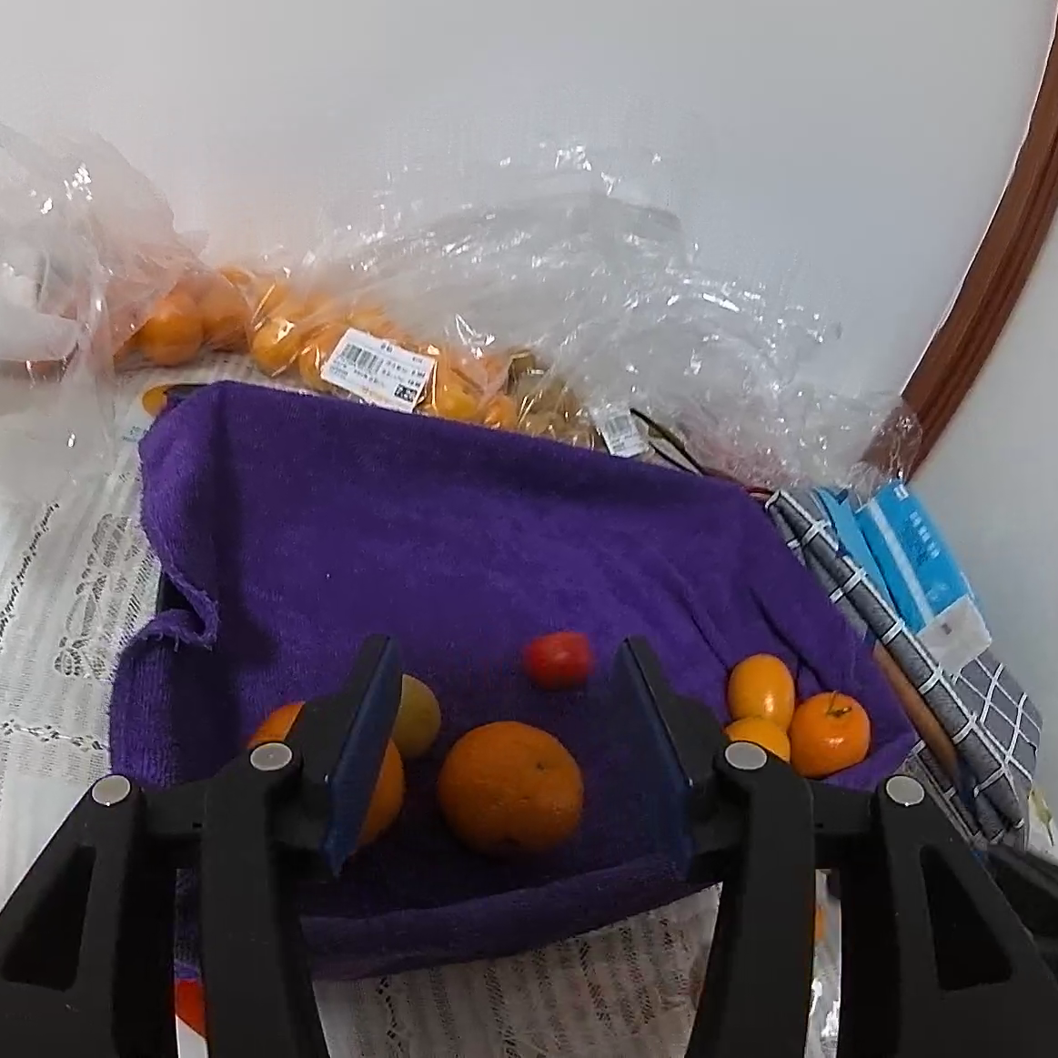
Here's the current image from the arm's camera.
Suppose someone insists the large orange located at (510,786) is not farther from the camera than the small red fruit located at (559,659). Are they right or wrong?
Right.
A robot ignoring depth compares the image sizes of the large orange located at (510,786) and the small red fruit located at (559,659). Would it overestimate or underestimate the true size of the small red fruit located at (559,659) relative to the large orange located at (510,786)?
Underestimate.
